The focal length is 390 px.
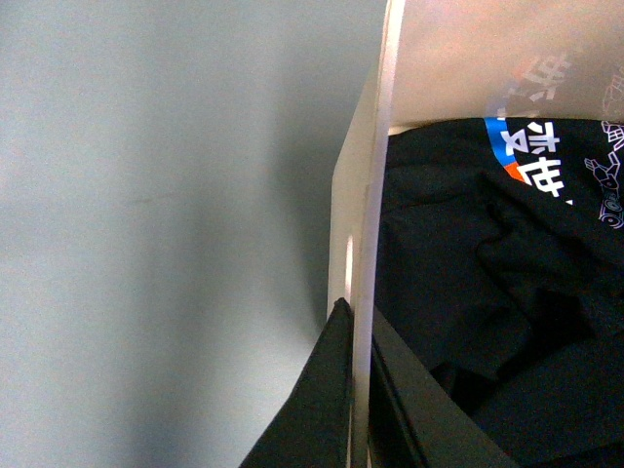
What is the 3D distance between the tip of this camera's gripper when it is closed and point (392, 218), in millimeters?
177

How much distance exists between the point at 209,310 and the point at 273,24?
270mm

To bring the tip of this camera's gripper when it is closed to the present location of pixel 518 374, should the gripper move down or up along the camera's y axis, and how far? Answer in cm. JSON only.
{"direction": "down", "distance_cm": 7.0}

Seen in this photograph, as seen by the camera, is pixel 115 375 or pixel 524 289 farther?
pixel 115 375

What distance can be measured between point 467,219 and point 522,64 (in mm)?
103

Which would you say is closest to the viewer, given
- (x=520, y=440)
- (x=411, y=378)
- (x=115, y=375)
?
(x=411, y=378)

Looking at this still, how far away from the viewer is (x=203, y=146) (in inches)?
13.74

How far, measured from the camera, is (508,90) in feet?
0.769

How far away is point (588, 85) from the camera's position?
23.1cm

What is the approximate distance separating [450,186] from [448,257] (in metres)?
0.049

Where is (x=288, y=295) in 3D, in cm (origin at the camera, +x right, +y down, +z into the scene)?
(-2.0, 4.9, 34.0)

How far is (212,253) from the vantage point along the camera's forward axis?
34.0 centimetres

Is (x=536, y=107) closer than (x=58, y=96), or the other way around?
(x=536, y=107)

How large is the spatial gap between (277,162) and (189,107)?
0.094 metres

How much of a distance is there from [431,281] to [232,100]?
23.6 centimetres

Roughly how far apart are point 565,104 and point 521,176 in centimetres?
5.3

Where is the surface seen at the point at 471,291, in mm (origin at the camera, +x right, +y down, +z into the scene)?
(110, 35, 267)

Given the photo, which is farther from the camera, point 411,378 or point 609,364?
point 609,364

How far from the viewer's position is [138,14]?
0.357m

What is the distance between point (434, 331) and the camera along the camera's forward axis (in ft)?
0.851

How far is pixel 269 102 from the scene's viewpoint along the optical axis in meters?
0.356

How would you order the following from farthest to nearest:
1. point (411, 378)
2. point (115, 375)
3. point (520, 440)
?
point (115, 375) > point (520, 440) > point (411, 378)

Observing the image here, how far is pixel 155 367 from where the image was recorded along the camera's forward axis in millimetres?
328

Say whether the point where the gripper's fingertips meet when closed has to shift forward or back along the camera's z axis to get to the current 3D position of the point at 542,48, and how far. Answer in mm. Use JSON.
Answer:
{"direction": "forward", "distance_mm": 92}

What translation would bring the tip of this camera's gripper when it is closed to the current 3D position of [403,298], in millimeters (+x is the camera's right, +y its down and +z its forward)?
(51, 21, 160)

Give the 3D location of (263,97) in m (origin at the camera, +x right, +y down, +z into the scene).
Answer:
(-0.044, -0.130, 0.356)

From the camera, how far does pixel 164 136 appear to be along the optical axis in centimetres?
34.8
